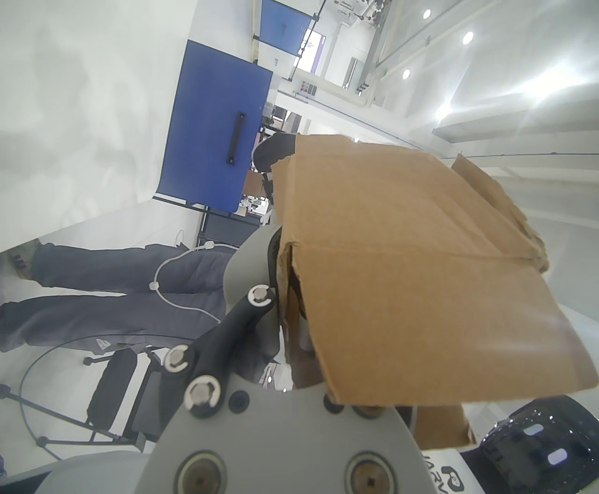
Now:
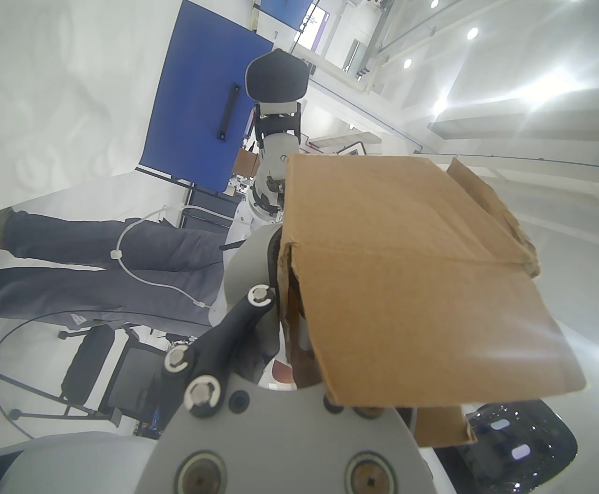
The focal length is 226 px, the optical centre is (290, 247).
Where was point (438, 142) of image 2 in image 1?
[444, 146]
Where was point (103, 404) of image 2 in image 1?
[127, 429]
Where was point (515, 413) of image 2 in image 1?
[550, 417]
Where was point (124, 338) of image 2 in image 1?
[146, 362]
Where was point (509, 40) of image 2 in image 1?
[505, 40]
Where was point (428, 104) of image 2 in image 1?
[431, 110]
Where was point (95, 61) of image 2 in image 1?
[113, 103]
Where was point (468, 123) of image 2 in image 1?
[473, 125]
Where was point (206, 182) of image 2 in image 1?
[217, 203]
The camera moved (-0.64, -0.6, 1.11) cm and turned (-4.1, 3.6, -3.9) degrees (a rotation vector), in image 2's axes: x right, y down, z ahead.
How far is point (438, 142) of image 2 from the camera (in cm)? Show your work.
Same point in image 1: (444, 146)
Lens distortion: small
With the camera's turn undone = (444, 146) rotated by (4.1, -3.6, 3.9) degrees = (436, 141)
Shift in x = 436 − 438 = -2 px, too small to triangulate
Estimated depth ≈ 580.0 cm
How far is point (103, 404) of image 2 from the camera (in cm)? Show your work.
Same point in image 1: (127, 429)
Lens distortion: too large to triangulate
Estimated depth ≈ 108.4 cm
